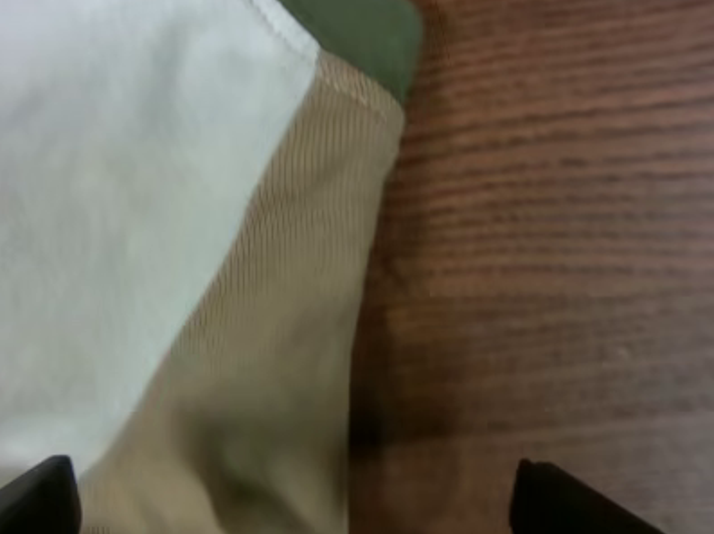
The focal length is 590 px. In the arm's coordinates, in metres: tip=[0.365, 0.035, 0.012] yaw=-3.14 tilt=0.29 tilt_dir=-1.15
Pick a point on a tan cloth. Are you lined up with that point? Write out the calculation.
Tan cloth: pixel (216, 488)
Spot straight below the gripper: (322, 430)
Error right in the image ≈ -0.022 m
Error up in the image ≈ -0.013 m
Image right, in the arm's axes = (cos(yaw), sin(yaw)) = (cos(-3.14), sin(-3.14)) = (-1.000, -0.002)
Image up, in the arm's axes = (-sin(yaw), cos(yaw)) = (0.002, -1.000)
Move = error right · image right + error up · image up = -0.022 · (-1.000, -0.002) + (-0.013) · (0.002, -1.000) = (0.022, 0.013) m
Target = tip + move = (0.365, 0.035) + (0.022, 0.013) = (0.387, 0.048) m
Length of the move = √(0.022² + 0.013²) = 0.026 m
Lined up (within 0.02 m)? 0.026 ≥ 0.02, so no
